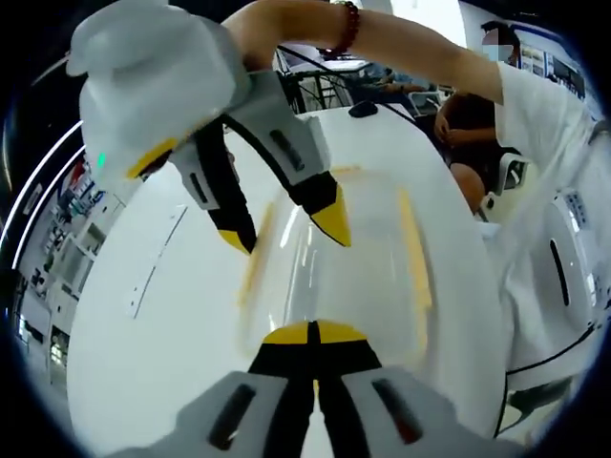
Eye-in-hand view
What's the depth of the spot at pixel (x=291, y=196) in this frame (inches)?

About 4.8 inches.

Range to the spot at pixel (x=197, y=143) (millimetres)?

About 104 millimetres.

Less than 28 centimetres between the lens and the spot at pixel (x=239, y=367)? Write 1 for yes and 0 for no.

1

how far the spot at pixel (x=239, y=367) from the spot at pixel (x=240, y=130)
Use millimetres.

About 219 millimetres.

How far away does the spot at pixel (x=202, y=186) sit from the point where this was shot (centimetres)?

About 12.7 centimetres.

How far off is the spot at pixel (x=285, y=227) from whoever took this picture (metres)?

About 0.283 metres.

